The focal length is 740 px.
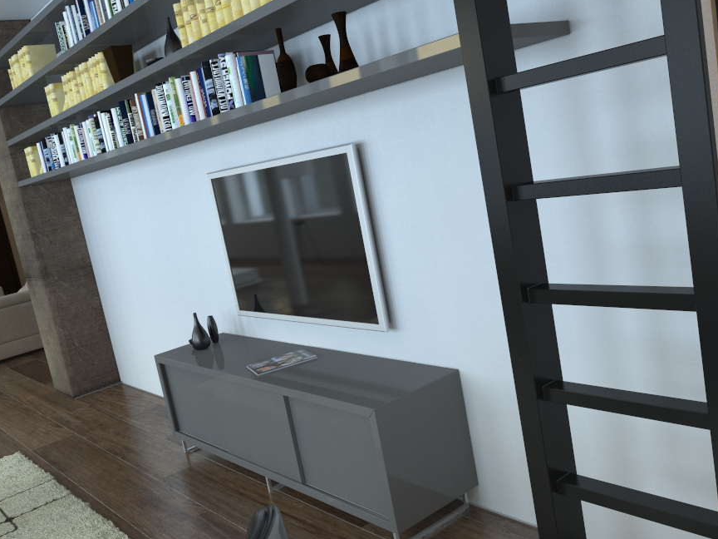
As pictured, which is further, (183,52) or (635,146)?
(183,52)

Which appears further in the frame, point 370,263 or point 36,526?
point 36,526

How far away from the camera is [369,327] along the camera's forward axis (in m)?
3.22

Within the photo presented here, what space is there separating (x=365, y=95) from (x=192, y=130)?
85 cm

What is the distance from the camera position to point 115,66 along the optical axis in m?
4.01

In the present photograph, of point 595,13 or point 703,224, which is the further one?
point 595,13

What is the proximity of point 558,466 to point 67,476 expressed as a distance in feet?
10.8

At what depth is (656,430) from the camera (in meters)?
2.30

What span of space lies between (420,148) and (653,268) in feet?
3.31

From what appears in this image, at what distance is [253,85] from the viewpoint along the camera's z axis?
297 centimetres

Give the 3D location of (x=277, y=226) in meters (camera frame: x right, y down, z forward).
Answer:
(-0.40, -0.21, 3.62)

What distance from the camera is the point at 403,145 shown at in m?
2.87

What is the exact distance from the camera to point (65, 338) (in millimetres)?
5956

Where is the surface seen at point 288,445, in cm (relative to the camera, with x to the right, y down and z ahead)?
(-31, 78, 327)

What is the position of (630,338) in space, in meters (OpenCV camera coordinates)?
(0.85, 0.22, 2.29)

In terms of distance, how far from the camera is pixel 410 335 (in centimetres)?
312

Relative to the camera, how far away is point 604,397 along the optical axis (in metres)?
1.80

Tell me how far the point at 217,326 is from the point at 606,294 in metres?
3.18

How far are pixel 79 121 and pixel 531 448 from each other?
159 inches

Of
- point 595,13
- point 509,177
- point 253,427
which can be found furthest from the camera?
point 253,427

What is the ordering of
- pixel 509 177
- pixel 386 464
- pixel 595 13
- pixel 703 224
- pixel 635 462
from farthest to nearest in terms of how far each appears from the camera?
pixel 386 464 → pixel 635 462 → pixel 595 13 → pixel 509 177 → pixel 703 224

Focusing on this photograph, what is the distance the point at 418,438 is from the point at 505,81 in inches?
59.0

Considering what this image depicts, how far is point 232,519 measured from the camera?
3359 mm
